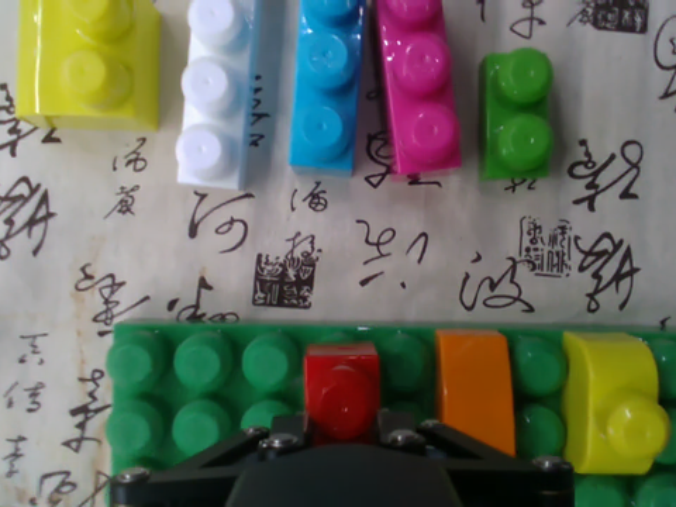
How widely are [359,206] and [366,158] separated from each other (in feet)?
0.08

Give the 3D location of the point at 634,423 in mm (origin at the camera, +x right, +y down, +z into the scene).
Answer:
(123, 71, 264)

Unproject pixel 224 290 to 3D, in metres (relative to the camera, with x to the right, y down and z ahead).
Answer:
(-0.059, 0.019, 0.334)

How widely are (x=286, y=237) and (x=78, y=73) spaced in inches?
4.85

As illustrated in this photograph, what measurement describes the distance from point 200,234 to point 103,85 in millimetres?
88

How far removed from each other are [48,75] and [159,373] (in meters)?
0.15

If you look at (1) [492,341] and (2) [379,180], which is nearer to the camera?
(1) [492,341]

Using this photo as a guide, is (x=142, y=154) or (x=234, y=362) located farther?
(x=142, y=154)

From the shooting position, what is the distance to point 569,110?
33.5 cm

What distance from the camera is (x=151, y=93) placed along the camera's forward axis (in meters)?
0.32

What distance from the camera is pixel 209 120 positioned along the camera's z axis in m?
0.31

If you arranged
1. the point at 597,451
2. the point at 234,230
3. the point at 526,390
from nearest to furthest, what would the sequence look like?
the point at 597,451
the point at 526,390
the point at 234,230

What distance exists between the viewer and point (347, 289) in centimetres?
33.5

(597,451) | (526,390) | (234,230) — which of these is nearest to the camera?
(597,451)

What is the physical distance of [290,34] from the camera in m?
0.34

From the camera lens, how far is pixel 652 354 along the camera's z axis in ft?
0.99

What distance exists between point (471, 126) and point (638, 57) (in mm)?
96

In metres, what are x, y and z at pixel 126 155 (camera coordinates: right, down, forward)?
(-0.111, -0.051, 0.336)

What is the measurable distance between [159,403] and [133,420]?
0.58 inches

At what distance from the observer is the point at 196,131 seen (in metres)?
0.30

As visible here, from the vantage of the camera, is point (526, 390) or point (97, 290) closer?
point (526, 390)

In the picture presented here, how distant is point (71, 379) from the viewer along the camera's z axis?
336mm

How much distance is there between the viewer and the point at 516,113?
1.019 ft
